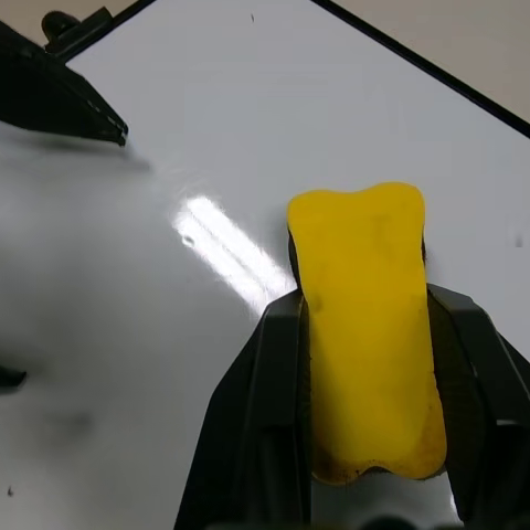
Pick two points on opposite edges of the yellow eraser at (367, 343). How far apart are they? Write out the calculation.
Actual size ≈ 6.4 cm
Edge pixels: (354, 192), (379, 468)
Size in the image = √((379 - 354)² + (468 - 192)²) = 277 px
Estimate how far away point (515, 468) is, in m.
0.065
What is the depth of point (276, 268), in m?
0.126
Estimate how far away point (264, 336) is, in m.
0.077
